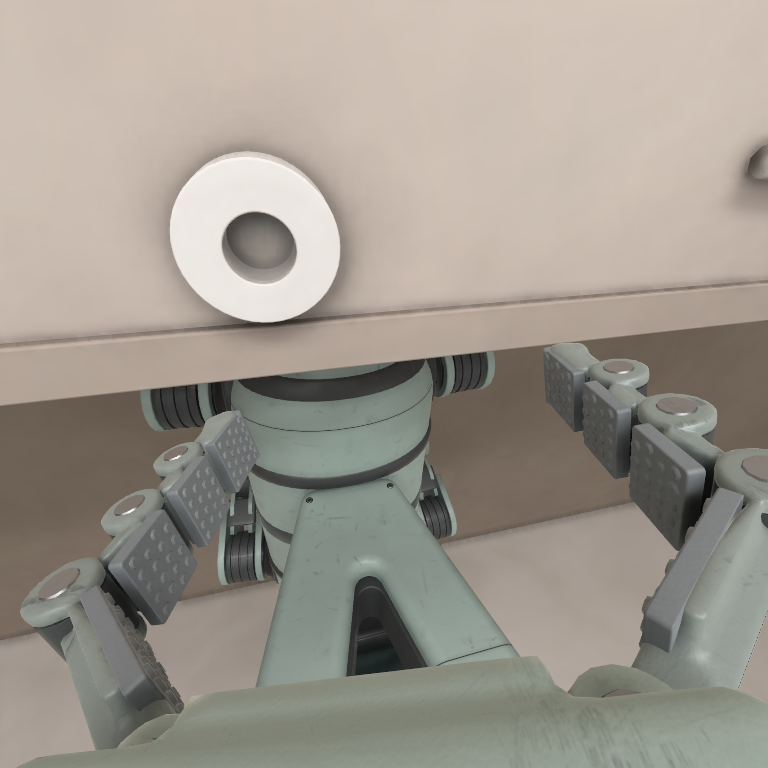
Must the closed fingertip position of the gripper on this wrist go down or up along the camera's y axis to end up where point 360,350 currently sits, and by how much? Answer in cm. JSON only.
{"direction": "up", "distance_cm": 2.6}

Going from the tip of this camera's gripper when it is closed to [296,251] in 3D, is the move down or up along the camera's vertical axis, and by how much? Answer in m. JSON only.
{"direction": "up", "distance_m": 0.062}

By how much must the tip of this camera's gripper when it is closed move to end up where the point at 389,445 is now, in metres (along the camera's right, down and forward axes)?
(0.004, 0.065, 0.306)

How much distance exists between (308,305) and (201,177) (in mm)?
60

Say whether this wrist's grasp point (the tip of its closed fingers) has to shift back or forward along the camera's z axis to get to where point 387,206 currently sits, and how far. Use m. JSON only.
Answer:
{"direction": "forward", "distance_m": 0.021}

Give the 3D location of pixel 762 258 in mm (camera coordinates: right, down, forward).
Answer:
(240, -79, 243)

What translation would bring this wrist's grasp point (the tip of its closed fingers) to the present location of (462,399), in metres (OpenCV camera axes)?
(0.263, 0.045, 1.152)

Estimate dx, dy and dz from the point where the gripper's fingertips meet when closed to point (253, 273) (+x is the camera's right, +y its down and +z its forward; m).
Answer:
(-0.060, -0.056, 0.018)

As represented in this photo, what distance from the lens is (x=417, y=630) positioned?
0.345 metres

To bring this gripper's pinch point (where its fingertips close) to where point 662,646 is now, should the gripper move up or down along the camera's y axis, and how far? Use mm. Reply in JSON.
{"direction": "down", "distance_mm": 29}

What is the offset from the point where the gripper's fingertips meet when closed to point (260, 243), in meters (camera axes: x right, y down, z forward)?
(-0.057, -0.069, 0.018)

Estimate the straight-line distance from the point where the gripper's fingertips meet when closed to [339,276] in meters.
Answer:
0.073

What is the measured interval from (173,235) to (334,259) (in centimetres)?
6.0

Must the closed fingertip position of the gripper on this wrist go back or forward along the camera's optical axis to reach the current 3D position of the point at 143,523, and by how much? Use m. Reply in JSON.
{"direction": "back", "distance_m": 0.051}

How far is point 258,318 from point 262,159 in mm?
61

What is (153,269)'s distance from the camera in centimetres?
16.3

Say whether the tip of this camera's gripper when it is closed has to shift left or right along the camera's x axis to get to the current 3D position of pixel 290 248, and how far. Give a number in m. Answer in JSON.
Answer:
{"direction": "left", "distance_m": 0.045}

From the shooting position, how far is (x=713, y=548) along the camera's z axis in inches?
2.33

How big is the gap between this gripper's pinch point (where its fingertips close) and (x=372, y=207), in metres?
0.089

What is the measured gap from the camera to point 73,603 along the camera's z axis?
79 millimetres
